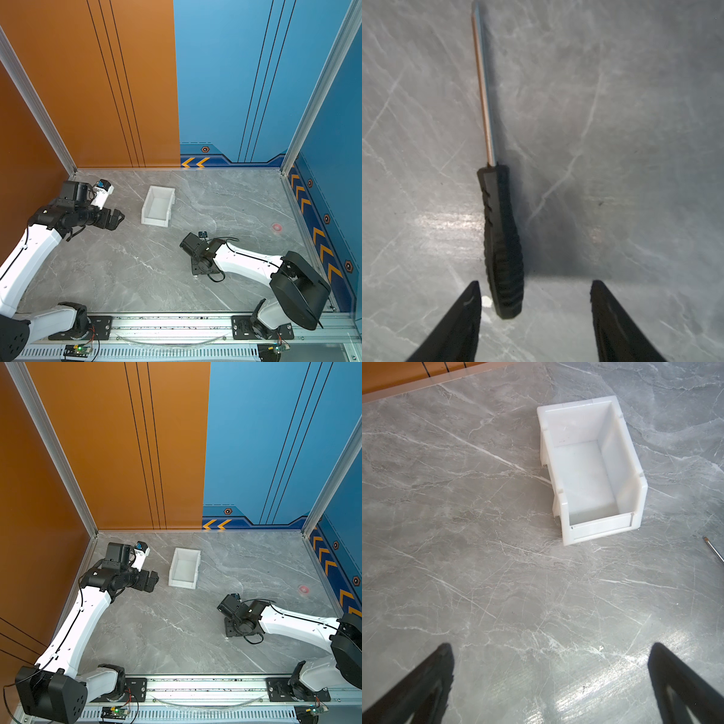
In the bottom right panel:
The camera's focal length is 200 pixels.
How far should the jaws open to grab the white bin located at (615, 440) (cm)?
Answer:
Around 12 cm
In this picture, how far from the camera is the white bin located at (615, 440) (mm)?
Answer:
Around 308 mm
